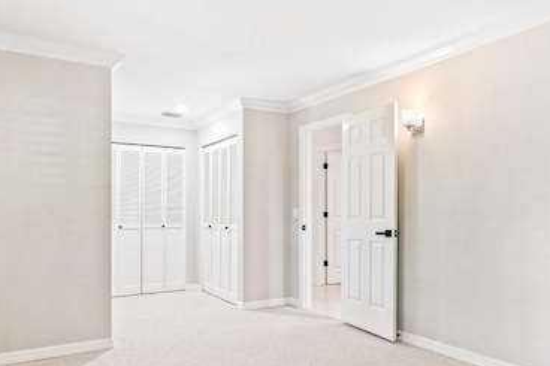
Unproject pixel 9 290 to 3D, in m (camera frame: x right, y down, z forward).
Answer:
(-2.00, 0.82, 3.59)

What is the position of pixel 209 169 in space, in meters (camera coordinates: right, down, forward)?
(-0.89, -0.17, 6.57)

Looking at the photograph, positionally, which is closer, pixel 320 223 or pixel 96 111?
pixel 96 111

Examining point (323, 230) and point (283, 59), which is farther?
point (323, 230)

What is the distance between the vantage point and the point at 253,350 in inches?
152

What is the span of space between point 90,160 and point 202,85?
156cm

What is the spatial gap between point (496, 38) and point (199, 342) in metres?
3.35

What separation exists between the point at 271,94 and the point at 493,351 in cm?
343

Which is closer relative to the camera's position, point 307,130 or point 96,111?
point 96,111

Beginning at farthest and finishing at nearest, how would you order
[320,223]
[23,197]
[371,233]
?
[320,223] > [371,233] > [23,197]

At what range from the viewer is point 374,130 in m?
4.38

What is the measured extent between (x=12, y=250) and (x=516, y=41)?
12.9ft

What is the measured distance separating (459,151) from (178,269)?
445 cm

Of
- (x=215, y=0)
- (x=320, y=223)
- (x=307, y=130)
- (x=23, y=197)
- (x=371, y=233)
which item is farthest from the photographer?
(x=320, y=223)

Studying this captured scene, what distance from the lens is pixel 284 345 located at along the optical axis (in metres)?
3.99

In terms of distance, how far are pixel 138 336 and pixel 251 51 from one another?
2.71 meters

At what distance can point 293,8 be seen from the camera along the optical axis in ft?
10.4

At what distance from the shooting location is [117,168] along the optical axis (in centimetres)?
645

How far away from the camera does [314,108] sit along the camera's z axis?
18.0ft

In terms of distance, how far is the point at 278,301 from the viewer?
5708mm

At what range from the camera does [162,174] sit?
678cm

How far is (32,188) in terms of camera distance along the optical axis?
3.71 meters

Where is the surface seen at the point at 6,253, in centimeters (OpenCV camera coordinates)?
(-201, 53, 359)
